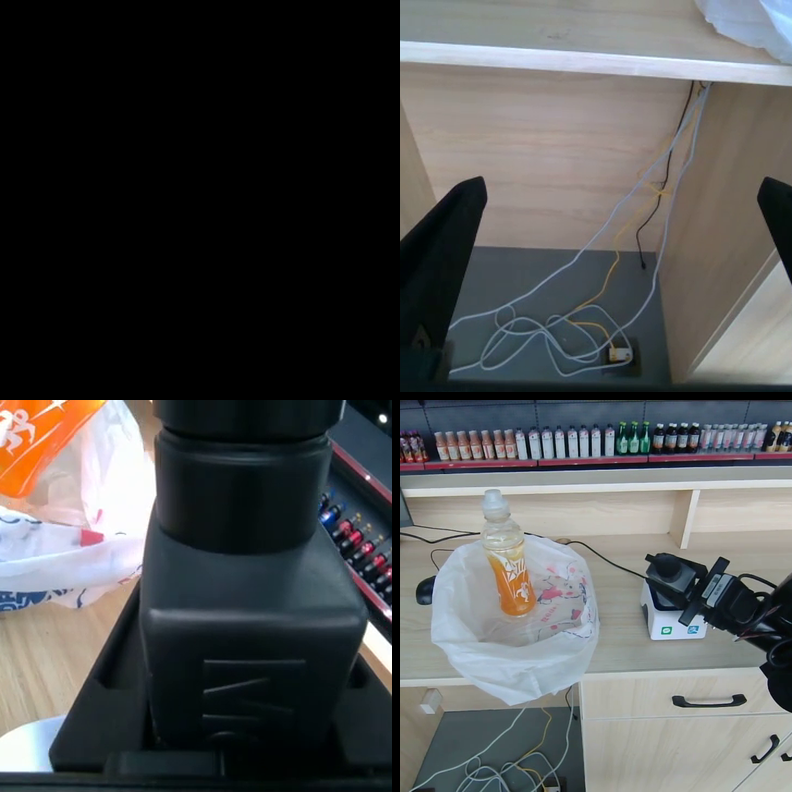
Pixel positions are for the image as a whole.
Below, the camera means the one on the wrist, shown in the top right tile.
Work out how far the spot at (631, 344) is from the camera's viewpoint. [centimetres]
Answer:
109.5 centimetres
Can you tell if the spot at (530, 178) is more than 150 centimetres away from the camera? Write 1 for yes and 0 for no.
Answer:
0
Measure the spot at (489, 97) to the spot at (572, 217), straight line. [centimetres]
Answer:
46.4 centimetres
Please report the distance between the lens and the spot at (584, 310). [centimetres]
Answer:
115.6 centimetres
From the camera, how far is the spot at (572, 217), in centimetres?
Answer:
117.9 centimetres
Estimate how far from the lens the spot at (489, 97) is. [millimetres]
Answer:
878 millimetres
